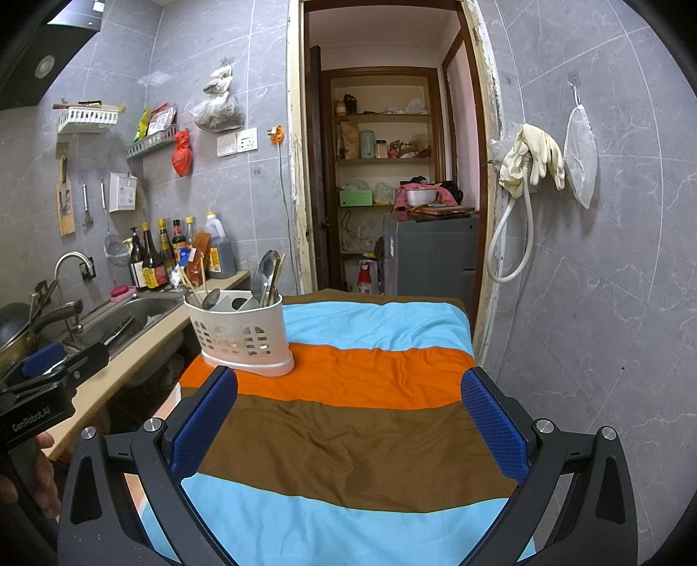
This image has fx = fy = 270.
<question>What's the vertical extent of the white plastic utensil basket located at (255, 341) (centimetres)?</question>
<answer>11.4 centimetres</answer>
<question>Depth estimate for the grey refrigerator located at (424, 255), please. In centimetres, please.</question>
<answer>126.7 centimetres</answer>
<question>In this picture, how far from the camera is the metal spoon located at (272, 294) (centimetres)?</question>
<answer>40.6 centimetres</answer>
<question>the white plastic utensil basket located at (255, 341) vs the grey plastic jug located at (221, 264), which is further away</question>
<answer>the grey plastic jug</answer>
